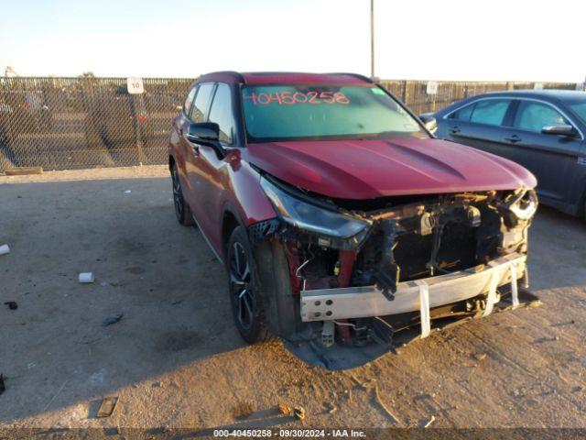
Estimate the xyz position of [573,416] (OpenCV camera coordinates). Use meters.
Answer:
(1.63, 1.14, 2.61)

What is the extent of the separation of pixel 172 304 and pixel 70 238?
2.54m

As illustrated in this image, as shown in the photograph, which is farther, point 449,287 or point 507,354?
point 507,354

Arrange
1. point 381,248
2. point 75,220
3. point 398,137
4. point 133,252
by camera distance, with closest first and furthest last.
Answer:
point 381,248, point 398,137, point 133,252, point 75,220

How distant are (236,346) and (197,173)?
1837mm

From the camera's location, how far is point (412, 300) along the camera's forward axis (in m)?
2.55

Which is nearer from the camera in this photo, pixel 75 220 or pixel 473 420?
pixel 473 420

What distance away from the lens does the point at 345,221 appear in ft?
7.97

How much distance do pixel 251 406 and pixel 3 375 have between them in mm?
1715

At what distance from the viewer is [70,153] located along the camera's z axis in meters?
10.9

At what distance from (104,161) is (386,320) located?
10.2 m

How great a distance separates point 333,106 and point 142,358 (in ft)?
8.47

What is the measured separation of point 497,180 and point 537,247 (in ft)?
9.77

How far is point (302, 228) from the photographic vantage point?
2461 mm

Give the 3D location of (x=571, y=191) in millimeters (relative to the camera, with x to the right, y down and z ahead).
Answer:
(3589, -371, 5785)

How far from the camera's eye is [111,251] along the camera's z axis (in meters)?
5.29

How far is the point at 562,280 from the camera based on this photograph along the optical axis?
14.3 feet

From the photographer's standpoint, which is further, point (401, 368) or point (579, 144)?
point (579, 144)

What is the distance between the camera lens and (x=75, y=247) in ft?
17.9

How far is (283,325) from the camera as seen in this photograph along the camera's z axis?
8.87 ft

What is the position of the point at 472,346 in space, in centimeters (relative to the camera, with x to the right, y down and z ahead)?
(132, 92, 330)

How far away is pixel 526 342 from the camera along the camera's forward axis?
334cm

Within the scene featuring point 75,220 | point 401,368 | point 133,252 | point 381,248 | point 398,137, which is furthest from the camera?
point 75,220
